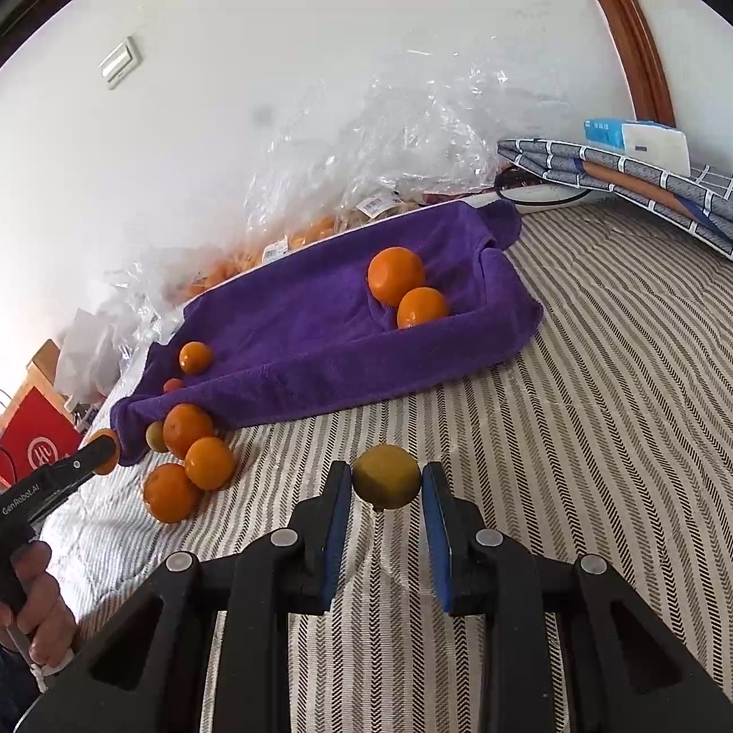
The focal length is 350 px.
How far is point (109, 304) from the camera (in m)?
0.601
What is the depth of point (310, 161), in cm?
41.9
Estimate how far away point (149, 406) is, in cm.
24.4
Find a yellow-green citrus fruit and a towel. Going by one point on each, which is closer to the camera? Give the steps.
Yellow-green citrus fruit: pixel (387, 477), depth ≈ 11.5 cm
Towel: pixel (312, 327), depth ≈ 27.9 cm
Compare the depths: 11.5 < 27.9
Closer to the camera: yellow-green citrus fruit
